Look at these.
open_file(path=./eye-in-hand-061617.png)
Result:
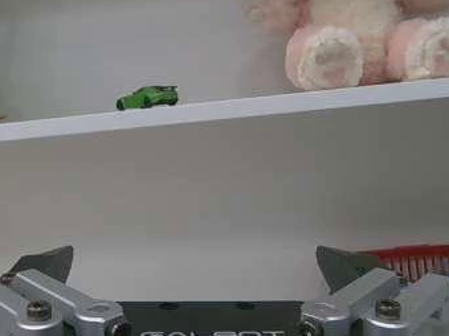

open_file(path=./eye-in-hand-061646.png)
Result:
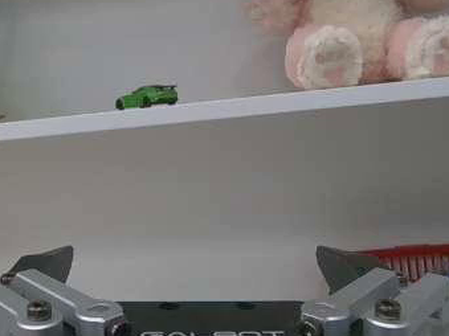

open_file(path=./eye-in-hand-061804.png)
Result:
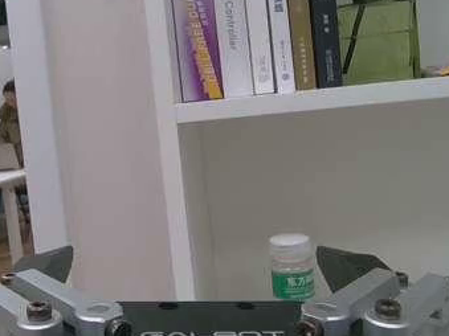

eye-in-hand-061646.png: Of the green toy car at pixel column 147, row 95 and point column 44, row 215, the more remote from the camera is point column 44, row 215.
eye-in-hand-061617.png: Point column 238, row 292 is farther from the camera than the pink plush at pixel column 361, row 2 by 192 mm.
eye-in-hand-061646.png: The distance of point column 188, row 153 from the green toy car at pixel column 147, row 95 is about 216 mm.
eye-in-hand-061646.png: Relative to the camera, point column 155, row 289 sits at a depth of 785 mm.
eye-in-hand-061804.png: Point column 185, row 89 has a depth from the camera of 533 mm.
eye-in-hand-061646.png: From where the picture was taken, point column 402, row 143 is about 751 mm away.
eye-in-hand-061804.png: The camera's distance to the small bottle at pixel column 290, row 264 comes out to 510 mm.
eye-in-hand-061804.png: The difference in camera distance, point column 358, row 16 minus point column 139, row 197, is -173 mm.
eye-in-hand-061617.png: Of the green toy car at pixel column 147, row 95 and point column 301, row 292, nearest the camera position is the green toy car at pixel column 147, row 95.
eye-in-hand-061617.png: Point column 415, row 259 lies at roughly 757 mm from the camera.
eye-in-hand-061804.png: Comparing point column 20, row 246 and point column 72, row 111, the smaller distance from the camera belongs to point column 72, row 111.
